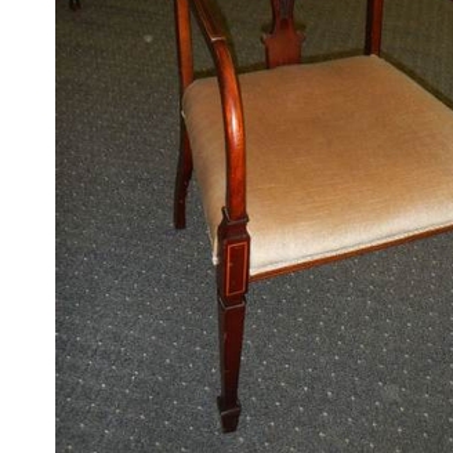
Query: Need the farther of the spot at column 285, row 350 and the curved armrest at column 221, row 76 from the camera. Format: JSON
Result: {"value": "spot at column 285, row 350"}
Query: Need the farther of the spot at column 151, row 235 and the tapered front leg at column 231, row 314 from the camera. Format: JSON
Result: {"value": "spot at column 151, row 235"}
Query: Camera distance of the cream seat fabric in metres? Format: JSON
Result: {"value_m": 1.54}
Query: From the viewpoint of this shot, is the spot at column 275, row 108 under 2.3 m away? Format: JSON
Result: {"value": true}
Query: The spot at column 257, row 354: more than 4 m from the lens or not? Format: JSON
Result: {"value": false}
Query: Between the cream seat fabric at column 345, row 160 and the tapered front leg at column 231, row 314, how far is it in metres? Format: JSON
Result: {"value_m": 0.30}
